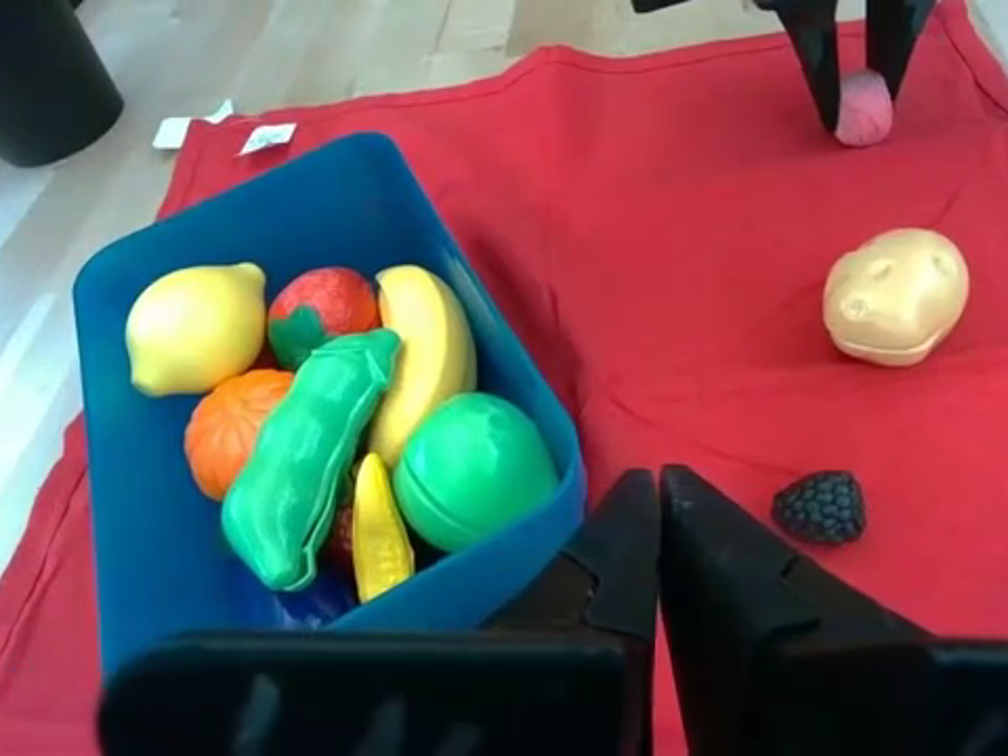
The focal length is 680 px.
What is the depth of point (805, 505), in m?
0.21
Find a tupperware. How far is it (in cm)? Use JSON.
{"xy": [120, 473], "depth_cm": 20.5}
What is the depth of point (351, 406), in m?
0.22
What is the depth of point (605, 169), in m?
0.33
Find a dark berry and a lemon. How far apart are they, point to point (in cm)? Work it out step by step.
Dark berry: pixel (820, 505), depth: about 20.7 cm
Lemon: pixel (194, 328), depth: about 23.9 cm
Offset across the image: about 21.7 cm
Depth offset = 23.9 - 20.7 = 3.2 cm
Total distance = sqrt(offset across the image^2 + depth offset^2) = sqrt(21.7^2 + 3.2^2) = 21.9 cm
